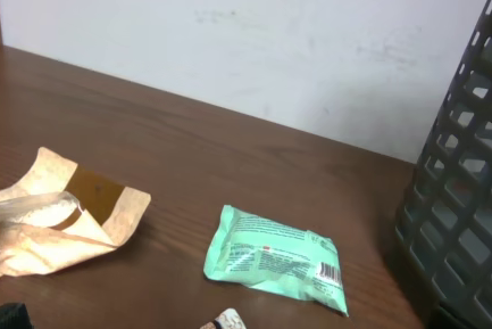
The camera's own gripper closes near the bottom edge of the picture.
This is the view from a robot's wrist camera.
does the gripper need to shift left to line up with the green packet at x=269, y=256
no
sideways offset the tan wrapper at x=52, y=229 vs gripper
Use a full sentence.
Compared with the fingertips, the tan wrapper at x=52, y=229 sits off to the side by 114 mm to the left.
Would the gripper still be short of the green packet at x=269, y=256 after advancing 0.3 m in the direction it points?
no
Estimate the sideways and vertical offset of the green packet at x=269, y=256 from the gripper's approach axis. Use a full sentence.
To center the green packet at x=269, y=256 on the tool axis, the gripper moves 53 mm to the right and 108 mm down.
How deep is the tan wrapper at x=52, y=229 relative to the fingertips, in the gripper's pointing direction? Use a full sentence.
Looking down the gripper's axis, the fingertips are behind the tan wrapper at x=52, y=229 by 164 mm.
